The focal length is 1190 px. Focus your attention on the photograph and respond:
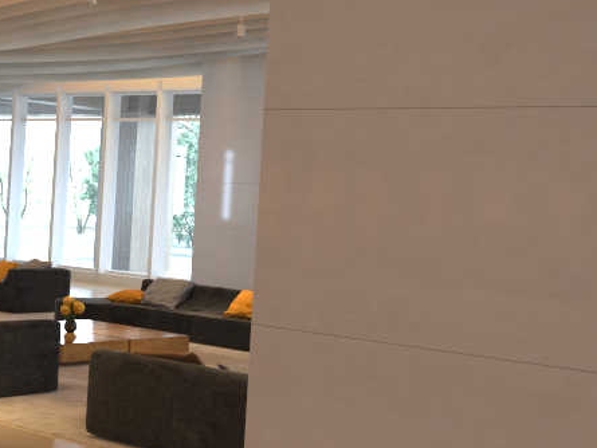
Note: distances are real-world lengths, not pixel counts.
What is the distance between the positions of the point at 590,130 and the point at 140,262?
18897mm

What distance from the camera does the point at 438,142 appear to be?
3.07 metres

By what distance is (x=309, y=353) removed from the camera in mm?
3330

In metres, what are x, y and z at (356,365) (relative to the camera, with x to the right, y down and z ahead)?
(0.16, 0.38, 3.22)

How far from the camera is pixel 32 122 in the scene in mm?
23430

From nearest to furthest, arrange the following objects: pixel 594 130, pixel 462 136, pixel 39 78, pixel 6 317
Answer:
pixel 594 130
pixel 462 136
pixel 6 317
pixel 39 78

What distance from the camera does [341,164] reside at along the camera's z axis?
3.27 metres

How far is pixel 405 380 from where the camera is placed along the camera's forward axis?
123 inches

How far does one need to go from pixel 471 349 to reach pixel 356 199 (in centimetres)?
54

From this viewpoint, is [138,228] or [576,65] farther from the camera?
[138,228]

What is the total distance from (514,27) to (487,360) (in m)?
0.83

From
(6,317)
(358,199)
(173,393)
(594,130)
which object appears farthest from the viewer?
(6,317)

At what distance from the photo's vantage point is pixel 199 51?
15.3m

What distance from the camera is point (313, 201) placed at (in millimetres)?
3335

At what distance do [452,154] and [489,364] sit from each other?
539mm

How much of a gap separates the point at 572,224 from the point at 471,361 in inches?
17.4

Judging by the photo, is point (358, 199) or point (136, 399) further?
point (136, 399)

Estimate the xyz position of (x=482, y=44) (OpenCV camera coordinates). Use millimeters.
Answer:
(465, -453, 2989)

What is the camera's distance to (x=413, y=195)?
3.11 metres

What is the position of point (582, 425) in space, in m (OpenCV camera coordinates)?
(0.67, 0.48, 2.78)

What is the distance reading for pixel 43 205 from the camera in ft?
76.0

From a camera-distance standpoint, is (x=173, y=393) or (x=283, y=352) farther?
(x=173, y=393)

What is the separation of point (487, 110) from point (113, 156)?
1925 centimetres
